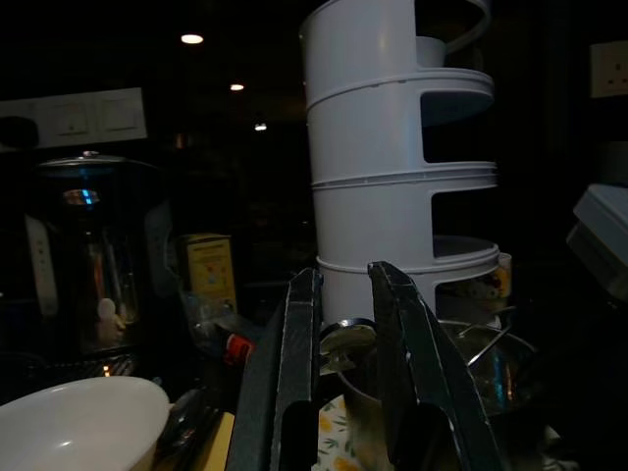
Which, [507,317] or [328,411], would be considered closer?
[328,411]

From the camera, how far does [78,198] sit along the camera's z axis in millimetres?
388

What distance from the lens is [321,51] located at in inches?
18.04

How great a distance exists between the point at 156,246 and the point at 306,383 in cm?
45.0

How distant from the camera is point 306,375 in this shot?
0.229ft

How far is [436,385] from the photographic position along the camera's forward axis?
68 mm

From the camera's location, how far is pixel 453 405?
6.5 centimetres

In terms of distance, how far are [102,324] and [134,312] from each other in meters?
0.04

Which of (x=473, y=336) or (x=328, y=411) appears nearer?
(x=473, y=336)

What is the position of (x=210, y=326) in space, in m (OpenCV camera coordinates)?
(-0.134, 0.117, 0.493)

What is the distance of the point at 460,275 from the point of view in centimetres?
44.6

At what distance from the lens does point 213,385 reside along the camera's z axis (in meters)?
0.43

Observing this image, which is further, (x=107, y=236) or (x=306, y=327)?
(x=107, y=236)

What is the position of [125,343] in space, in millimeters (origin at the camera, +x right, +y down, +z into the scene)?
(-216, 125, 442)

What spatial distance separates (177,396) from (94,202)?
0.21 meters

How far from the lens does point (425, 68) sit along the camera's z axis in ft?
1.38

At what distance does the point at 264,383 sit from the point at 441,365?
0.104 feet

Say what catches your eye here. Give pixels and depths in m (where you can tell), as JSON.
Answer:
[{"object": "rack", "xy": [392, 147], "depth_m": 0.431}, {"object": "pot", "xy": [481, 364]}]
